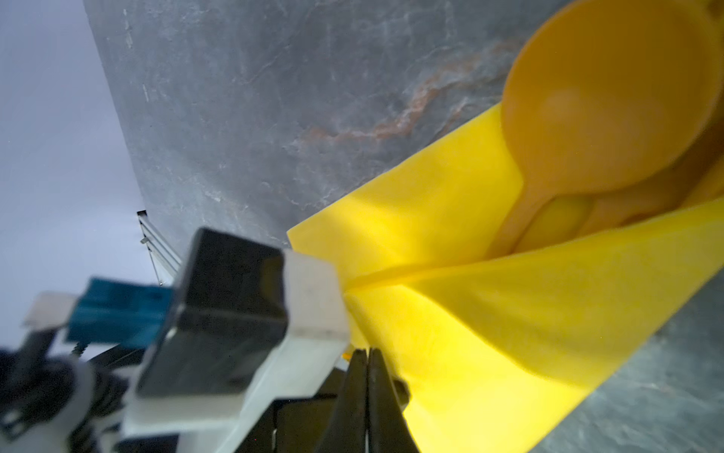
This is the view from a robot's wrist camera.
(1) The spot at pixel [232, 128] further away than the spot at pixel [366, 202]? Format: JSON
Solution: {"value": true}
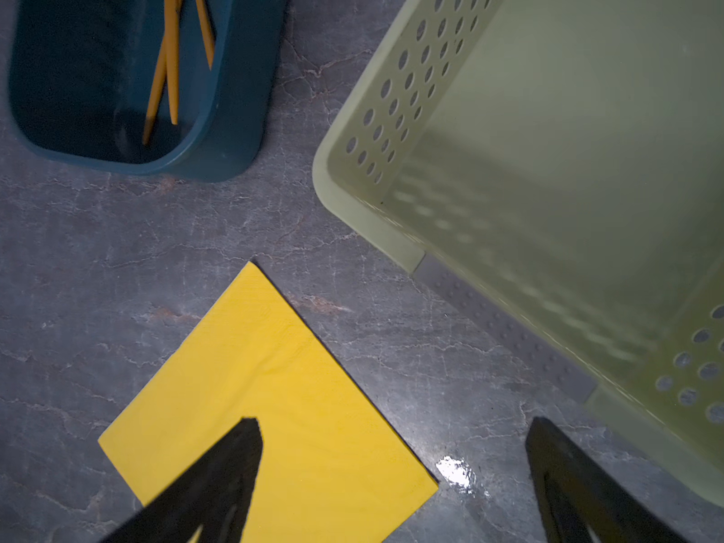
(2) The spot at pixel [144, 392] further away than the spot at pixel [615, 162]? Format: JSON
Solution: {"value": true}
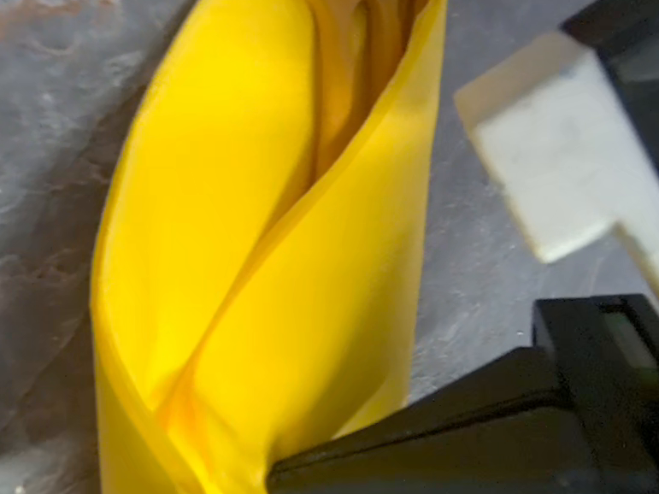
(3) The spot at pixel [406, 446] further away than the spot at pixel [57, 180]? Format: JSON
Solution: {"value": true}
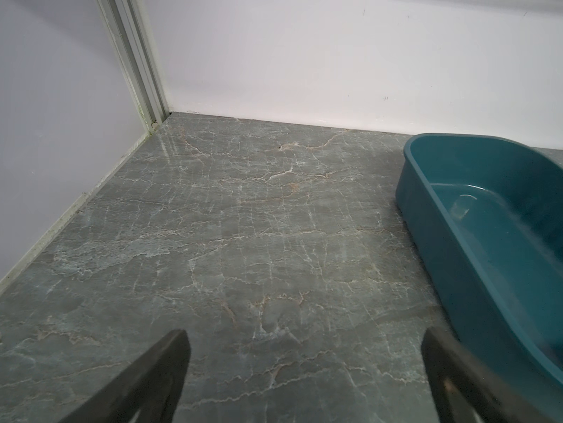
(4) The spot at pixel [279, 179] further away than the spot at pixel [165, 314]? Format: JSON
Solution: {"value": true}
